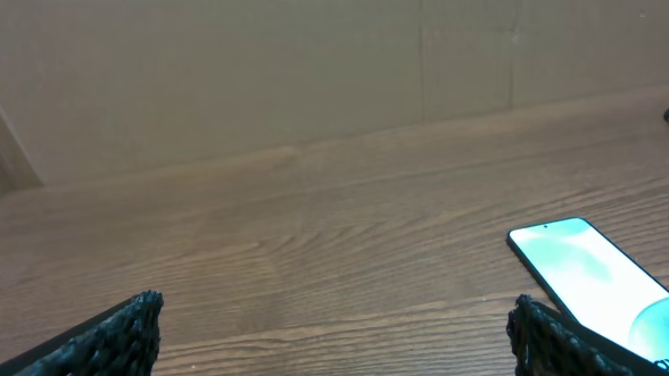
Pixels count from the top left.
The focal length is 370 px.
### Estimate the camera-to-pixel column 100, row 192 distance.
about 22.7 inches

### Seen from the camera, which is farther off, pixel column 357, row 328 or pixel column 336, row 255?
pixel column 336, row 255

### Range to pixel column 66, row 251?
about 17.7 inches

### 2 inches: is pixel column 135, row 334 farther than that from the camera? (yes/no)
yes

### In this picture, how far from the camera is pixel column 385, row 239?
about 14.8 inches

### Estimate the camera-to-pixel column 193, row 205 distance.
about 19.5 inches

